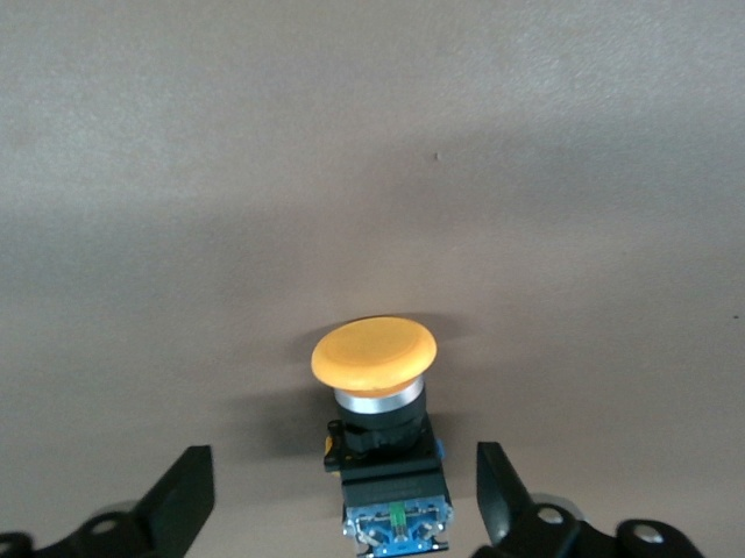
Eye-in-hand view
Find the depth of the yellow-capped button. Answer in a sentence.
The estimated depth of the yellow-capped button from the camera is 136mm.

In which direction and by how much should the end effector translate sideways to align with the yellow-capped button? Answer in a sentence.
Centering the tool tip on the yellow-capped button calls for a sideways translation of 10mm right.

The yellow-capped button: how far above or below the gripper axis, as the wrist camera sees it? Answer in a sentence.
According to the wrist camera, the yellow-capped button sits relative to the claw's center line at 43mm up.

